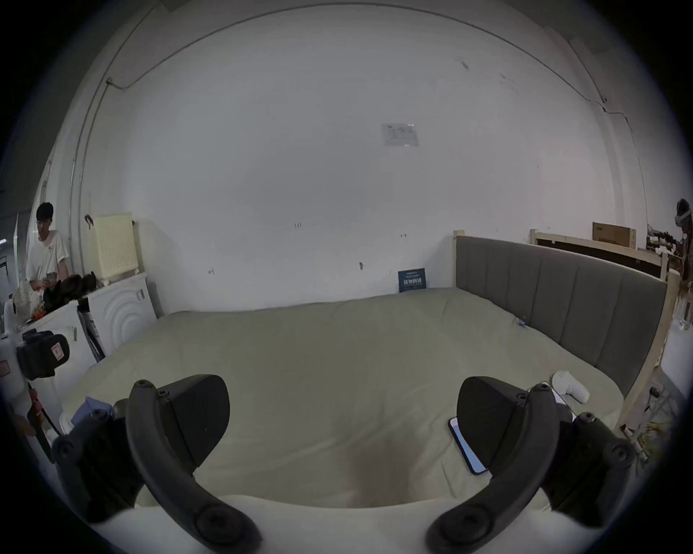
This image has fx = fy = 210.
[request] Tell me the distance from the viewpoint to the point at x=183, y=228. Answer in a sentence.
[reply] Along the camera's viewing axis, the point at x=183, y=228 is 107.9cm out.
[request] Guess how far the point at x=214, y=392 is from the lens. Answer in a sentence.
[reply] Along the camera's viewing axis, the point at x=214, y=392 is 6.9cm out.
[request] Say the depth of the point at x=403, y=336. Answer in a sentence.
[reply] Judging by eye, the point at x=403, y=336 is 70.1cm from the camera.
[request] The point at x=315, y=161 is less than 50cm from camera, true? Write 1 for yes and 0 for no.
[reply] 0
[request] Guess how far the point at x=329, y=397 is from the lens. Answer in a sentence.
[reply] The camera sees the point at x=329, y=397 at a depth of 46.2cm.
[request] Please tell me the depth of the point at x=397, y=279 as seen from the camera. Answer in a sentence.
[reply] In this image, the depth of the point at x=397, y=279 is roughly 122.6cm.
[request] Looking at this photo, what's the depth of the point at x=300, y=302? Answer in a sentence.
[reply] From the lens, the point at x=300, y=302 is about 122.1cm away.
